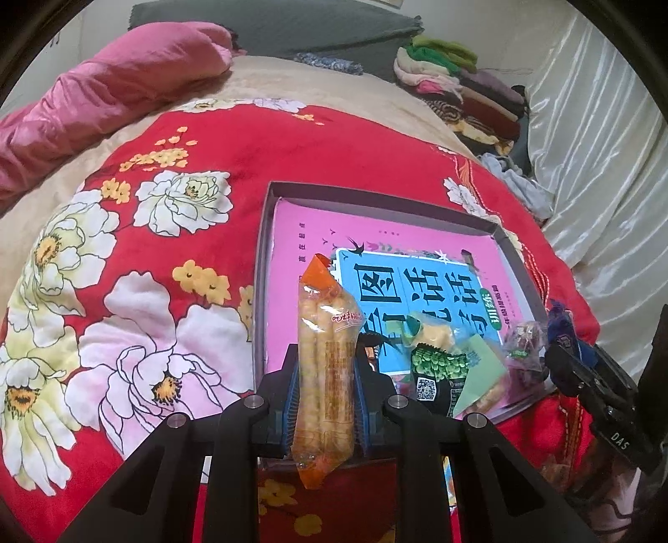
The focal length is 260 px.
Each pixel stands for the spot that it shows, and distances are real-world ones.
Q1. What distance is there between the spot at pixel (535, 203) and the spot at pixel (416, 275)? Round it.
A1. My estimate is 137 centimeters.

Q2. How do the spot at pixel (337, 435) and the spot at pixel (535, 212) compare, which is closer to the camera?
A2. Closer: the spot at pixel (337, 435)

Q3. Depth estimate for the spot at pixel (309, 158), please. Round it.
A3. The depth is 32 centimeters.

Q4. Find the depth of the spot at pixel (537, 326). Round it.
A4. It's about 19 centimeters away.

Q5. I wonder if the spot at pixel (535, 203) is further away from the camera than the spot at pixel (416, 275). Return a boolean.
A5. true

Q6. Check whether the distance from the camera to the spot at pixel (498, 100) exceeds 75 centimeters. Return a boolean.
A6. true

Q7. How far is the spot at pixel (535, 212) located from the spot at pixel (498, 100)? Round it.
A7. Best guess: 84 centimeters.

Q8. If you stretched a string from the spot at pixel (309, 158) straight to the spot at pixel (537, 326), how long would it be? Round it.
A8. Roughly 34 centimeters.

